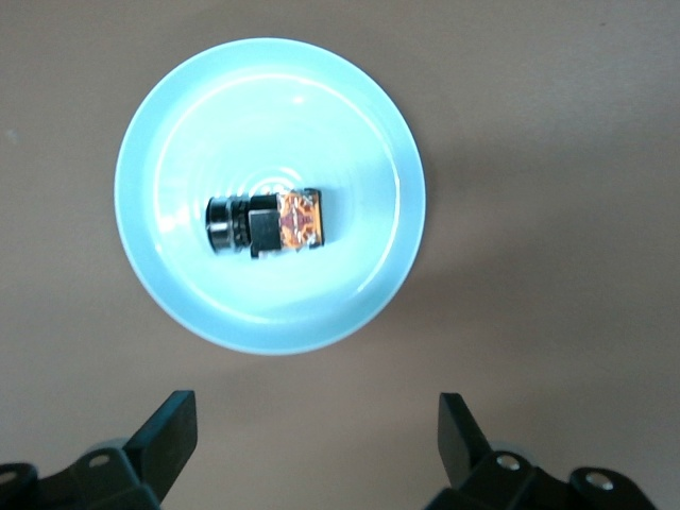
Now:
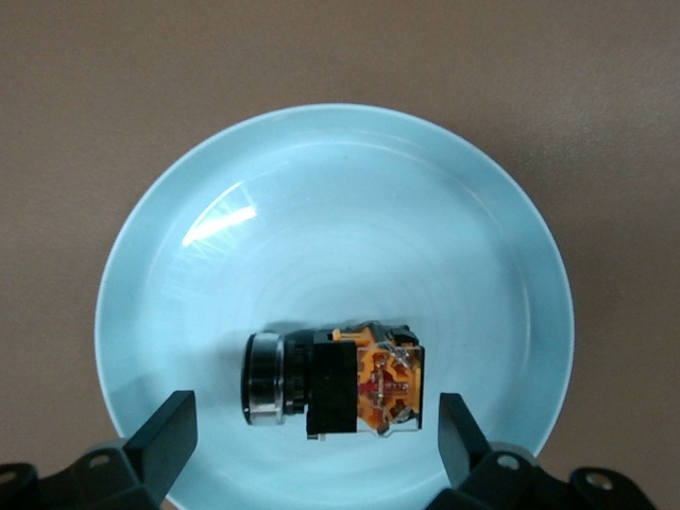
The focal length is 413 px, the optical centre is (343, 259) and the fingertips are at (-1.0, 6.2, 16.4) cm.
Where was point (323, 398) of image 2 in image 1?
[258, 228]
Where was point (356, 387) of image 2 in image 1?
[278, 220]
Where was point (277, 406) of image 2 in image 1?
[230, 240]
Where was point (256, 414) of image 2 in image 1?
[219, 246]
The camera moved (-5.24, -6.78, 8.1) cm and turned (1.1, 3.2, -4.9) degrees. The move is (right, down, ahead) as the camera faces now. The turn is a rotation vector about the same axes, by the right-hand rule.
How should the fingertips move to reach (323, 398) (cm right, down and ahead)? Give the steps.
Match in image 1: (258, 228)
Lens distortion: small
Without the rotation = (258, 228) rotated by (-1.1, -3.2, 4.9) degrees = (236, 227)
Parallax in y = 227 - 398 = -171 px
Pixels from centre = 227 - 259 = -32 px
Depth = (focal length * move down - pixels from centre * move ahead) / parallax = (413 * (-6.78) - (-32) * 8.1) / (-171) = (-2800.14 - (-259.2)) / (-171) = -2540.94 / (-171) = 14.9 cm
Right of the camera = (x - centre x) * depth / focal length = (323 - 343) * 14.9 / 413 = -0.7 cm
Down from the camera = (y - centre y) * depth / focal length = (398 - 259) * 14.9 / 413 = 5.0 cm
From the fingertips = (right, down, depth) - fingertips = (-0.7, 5.0, 14.9) - (-1.0, 6.2, 16.4) = (0.3, -1.2, -1.5) cm
If I closed now, would that point be between the fingertips? maybe
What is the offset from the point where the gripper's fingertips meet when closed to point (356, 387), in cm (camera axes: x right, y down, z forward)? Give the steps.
Match in image 1: (278, 220)
Lens distortion: small
Without the rotation = (278, 220) rotated by (-1.1, -3.2, 4.9) degrees = (258, 221)
Parallax in y = 221 - 387 = -166 px
Pixels from centre = 221 - 259 = -38 px
Depth = (focal length * move down - pixels from centre * move ahead) / parallax = (413 * (-6.78) - (-38) * 8.1) / (-166) = (-2800.14 - (-307.8)) / (-166) = -2492.34 / (-166) = 15.0 cm
Right of the camera = (x - centre x) * depth / focal length = (356 - 343) * 15.0 / 413 = 0.5 cm
Down from the camera = (y - centre y) * depth / focal length = (387 - 259) * 15.0 / 413 = 4.6 cm
From the fingertips = (right, down, depth) - fingertips = (0.5, 4.6, 15.0) - (-1.0, 6.2, 16.4) = (1.5, -1.6, -1.4) cm
If I closed now, would that point be between the fingertips? maybe
